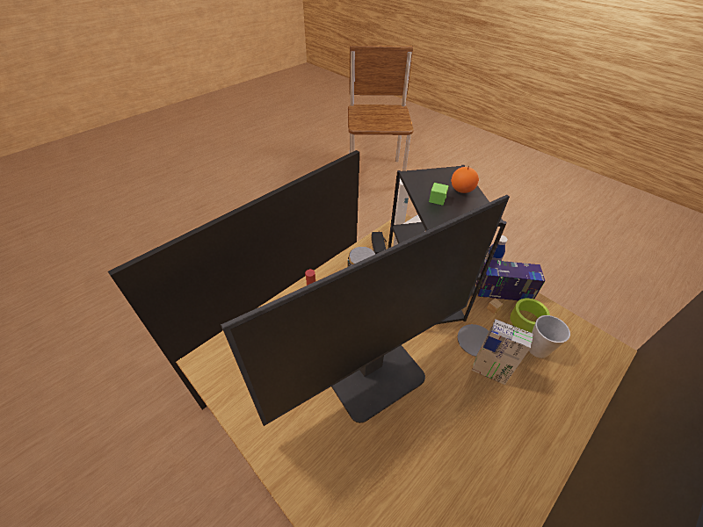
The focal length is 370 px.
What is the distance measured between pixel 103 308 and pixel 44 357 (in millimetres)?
328

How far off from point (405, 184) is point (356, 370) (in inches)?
18.08

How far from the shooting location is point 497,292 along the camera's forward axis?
43.63 inches

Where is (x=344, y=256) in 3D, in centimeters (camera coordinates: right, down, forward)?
(-2.5, -2.5, 124.5)

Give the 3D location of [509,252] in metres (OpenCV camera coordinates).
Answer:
(0.994, -0.069, 2.325)

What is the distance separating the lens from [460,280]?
0.86m

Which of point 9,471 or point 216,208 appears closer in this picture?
point 9,471

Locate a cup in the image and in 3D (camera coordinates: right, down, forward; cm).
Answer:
[550,331], at (53.4, 18.3, 98.9)

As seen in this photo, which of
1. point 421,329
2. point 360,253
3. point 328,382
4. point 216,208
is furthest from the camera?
point 216,208

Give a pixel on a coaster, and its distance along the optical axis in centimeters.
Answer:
(472, 338), 102.3 centimeters

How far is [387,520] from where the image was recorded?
0.73 m

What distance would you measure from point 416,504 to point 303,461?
25.1 cm

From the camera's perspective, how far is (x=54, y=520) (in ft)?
4.36

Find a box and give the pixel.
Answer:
(511, 280)

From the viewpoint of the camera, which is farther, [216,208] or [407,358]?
[216,208]

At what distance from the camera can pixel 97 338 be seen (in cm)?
184.9

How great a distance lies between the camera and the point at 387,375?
93.6 centimetres

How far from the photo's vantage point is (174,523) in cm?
132.8

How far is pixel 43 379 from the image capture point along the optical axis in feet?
5.56

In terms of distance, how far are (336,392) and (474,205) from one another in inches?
21.87
